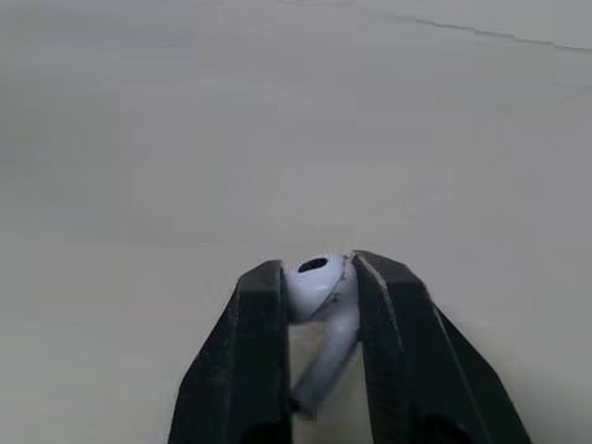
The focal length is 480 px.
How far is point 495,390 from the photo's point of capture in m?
0.065

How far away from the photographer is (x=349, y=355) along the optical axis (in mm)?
90

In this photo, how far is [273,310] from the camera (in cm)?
7.2

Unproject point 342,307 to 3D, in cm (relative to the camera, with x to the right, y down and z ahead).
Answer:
(0.8, 1.6, 8.9)

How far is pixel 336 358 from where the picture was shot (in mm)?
89

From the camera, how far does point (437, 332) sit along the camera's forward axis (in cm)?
6.9

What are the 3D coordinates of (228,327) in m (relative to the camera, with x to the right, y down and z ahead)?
(-0.010, 0.016, 0.072)

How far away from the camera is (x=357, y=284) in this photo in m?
0.089

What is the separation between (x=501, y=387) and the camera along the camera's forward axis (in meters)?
0.065

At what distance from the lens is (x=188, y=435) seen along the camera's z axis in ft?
0.198

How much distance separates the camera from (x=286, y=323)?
74mm
